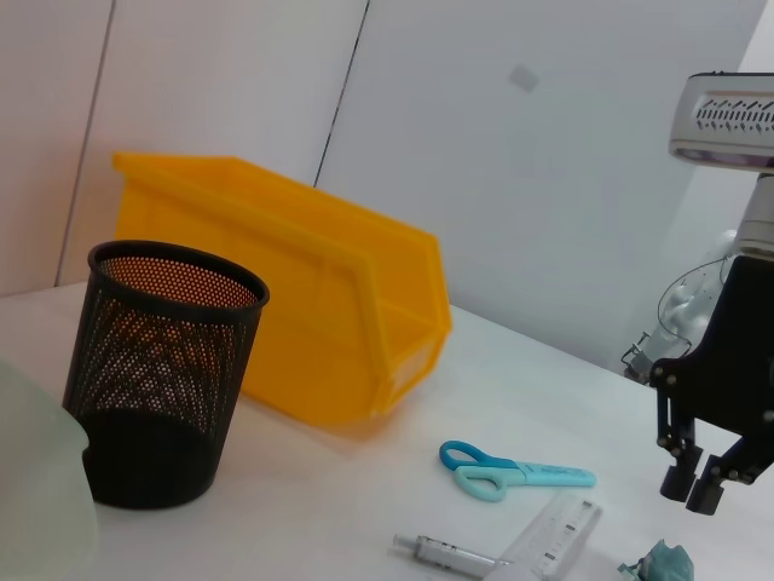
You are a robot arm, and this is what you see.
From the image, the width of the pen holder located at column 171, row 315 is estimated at 7.5 cm.
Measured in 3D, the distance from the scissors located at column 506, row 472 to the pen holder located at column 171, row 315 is 25.4 cm.
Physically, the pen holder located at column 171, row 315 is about 12.7 cm in length.
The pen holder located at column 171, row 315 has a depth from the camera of 30.7 cm.
